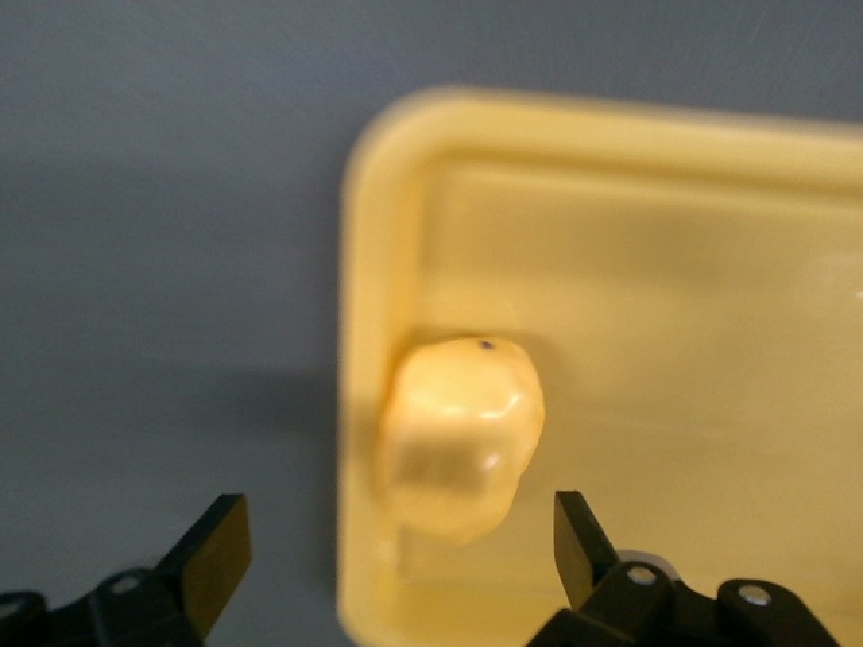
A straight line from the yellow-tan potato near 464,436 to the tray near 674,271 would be 11.1 centimeters long.
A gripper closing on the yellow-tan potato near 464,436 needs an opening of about 6.0 centimeters.
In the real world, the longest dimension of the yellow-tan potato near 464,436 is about 8.5 centimeters.
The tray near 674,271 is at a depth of 21.5 centimeters.
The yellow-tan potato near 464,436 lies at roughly 19.3 centimeters from the camera.
